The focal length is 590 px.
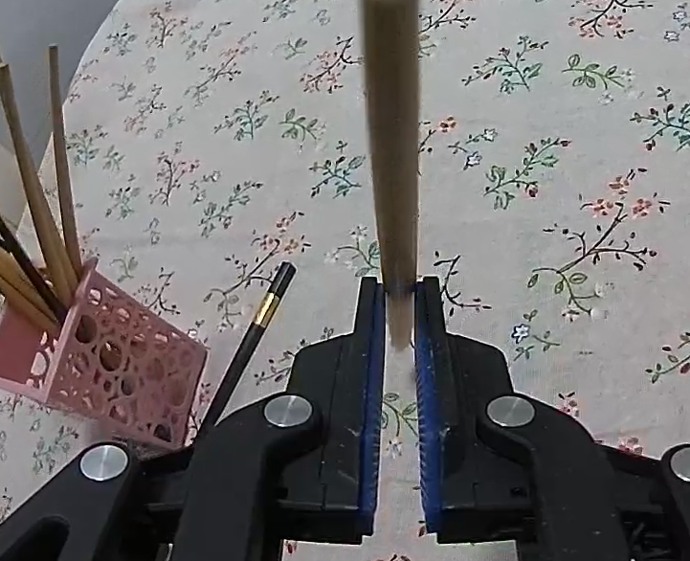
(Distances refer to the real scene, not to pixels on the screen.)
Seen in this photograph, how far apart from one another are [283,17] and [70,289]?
0.322 meters

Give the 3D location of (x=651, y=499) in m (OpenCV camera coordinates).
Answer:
(0.040, 0.032, 0.070)

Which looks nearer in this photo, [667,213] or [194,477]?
[194,477]

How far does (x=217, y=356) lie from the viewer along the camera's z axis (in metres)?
0.345

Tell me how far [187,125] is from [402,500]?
34.5 cm

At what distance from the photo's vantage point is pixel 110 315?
0.932 ft

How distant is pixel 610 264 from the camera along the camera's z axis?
0.834ft

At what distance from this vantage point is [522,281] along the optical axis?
27.4cm

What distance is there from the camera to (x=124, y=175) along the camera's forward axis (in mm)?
477

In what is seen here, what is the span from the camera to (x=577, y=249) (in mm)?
265

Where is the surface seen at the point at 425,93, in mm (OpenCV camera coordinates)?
(51, -119, 360)

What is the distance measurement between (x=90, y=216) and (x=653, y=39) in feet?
1.480

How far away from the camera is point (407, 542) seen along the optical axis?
0.244 m

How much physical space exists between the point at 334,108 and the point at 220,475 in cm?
35.2

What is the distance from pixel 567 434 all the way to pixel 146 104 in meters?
0.520

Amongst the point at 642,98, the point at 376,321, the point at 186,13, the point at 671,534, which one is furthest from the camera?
the point at 186,13

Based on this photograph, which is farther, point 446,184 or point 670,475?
point 446,184

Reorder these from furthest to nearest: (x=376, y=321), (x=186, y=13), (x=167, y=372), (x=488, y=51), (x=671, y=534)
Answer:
(x=186, y=13)
(x=488, y=51)
(x=167, y=372)
(x=376, y=321)
(x=671, y=534)

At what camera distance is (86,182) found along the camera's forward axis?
503mm

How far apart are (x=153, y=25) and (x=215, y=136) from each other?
222mm

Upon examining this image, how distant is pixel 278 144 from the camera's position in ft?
1.329

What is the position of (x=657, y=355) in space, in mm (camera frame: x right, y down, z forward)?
(130, 37, 226)

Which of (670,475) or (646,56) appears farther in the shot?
(646,56)
